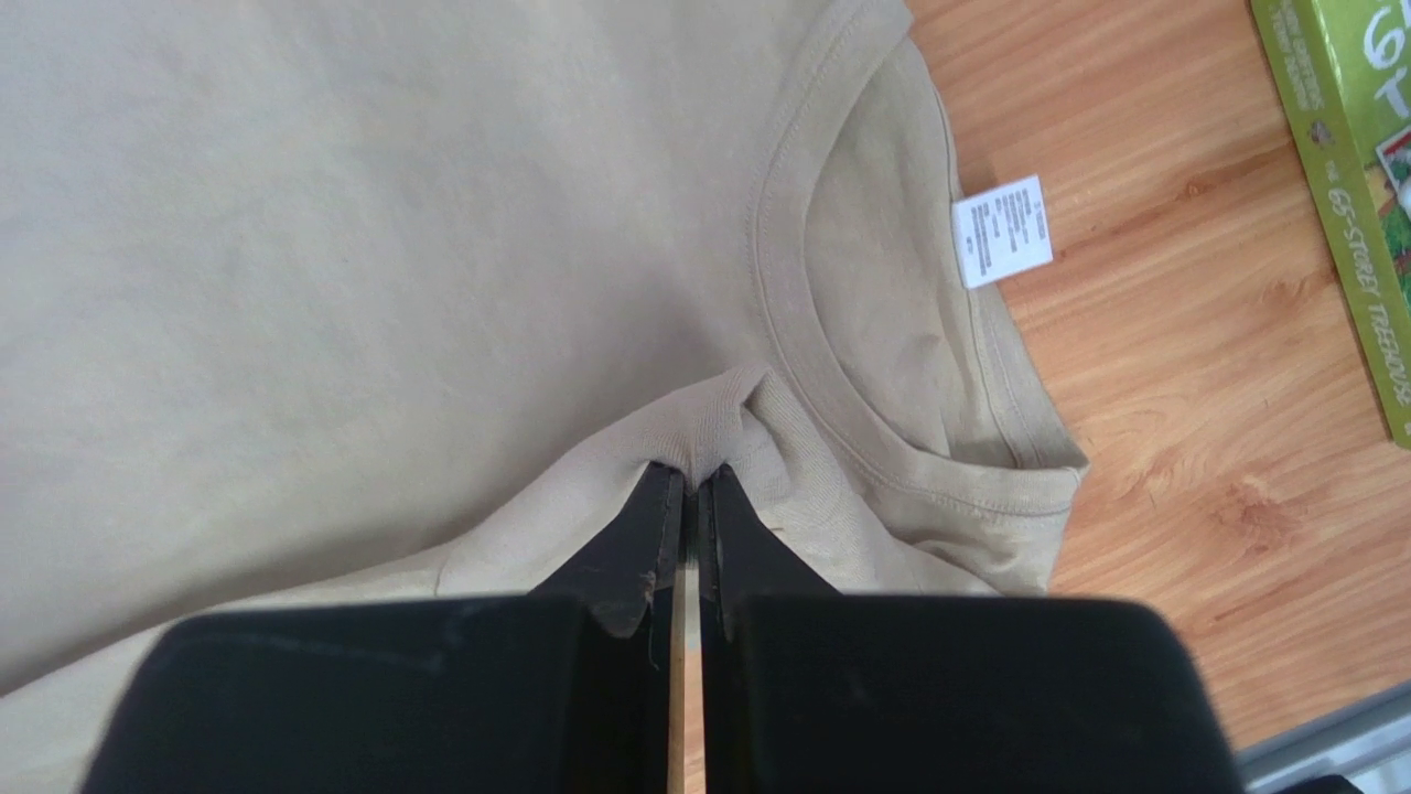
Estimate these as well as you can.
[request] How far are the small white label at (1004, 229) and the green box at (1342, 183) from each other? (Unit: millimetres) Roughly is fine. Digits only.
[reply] 126
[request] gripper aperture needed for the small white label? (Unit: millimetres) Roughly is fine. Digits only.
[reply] 35
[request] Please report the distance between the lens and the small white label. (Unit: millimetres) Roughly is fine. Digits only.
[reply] 253
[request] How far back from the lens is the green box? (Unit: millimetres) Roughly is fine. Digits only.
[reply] 256
